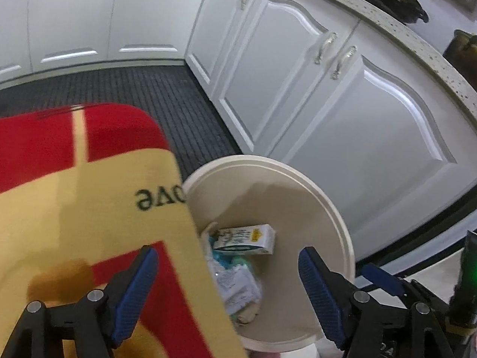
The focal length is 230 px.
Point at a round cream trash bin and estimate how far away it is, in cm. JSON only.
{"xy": [250, 160], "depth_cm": 33.3}
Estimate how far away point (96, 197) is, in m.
0.155
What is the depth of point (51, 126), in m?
0.171
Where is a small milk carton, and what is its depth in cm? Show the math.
Position in the image: (246, 239)
Opposite edges: (243, 227), (244, 255)
Apparent size = sqrt((244 - 243)**2 + (255 - 227)**2) = 28 px
Physical size ~ 5.4 cm
Depth = focal length * physical size / apparent size = 230 * 5.4 / 28 = 44.4 cm
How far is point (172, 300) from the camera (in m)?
0.138
